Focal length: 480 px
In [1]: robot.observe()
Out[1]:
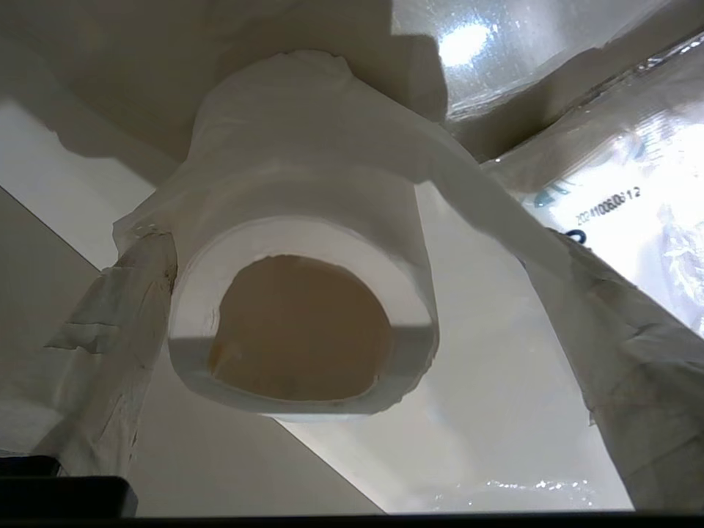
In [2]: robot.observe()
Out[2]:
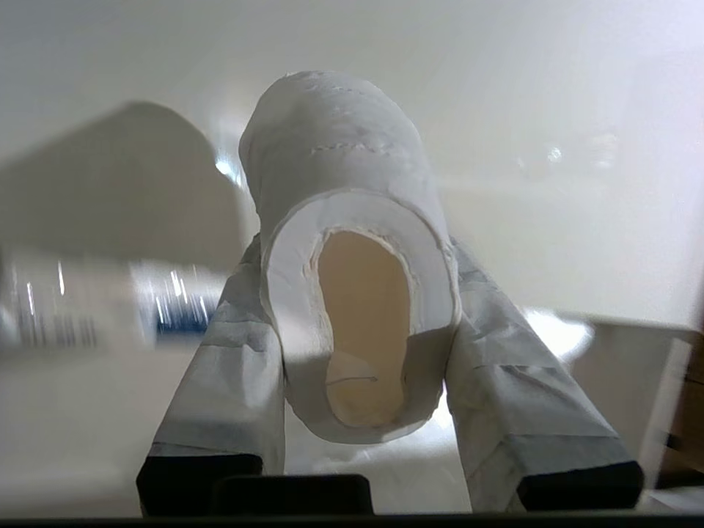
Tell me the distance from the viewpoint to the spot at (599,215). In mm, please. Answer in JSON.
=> {"result_mm": 459}
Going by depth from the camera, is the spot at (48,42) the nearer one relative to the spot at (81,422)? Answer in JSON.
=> {"result": true}
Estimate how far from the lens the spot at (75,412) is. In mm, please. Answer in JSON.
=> {"result_mm": 414}
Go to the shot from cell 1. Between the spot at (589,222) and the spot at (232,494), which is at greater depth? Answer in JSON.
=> {"result": "spot at (232,494)"}
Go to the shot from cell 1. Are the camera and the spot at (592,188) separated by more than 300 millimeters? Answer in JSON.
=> {"result": false}
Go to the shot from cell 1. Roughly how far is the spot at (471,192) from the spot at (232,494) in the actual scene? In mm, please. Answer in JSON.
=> {"result_mm": 256}
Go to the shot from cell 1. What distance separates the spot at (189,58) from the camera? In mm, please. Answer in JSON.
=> {"result_mm": 157}
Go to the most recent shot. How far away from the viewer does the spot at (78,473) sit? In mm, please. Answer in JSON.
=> {"result_mm": 424}
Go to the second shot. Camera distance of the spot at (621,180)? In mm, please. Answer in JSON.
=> {"result_mm": 465}
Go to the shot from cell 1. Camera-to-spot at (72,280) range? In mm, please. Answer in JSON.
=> {"result_mm": 201}
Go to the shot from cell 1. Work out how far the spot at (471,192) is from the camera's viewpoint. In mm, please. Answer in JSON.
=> {"result_mm": 166}
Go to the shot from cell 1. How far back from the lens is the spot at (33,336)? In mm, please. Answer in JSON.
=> {"result_mm": 216}
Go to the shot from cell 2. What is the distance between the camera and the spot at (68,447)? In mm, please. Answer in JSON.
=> {"result_mm": 416}
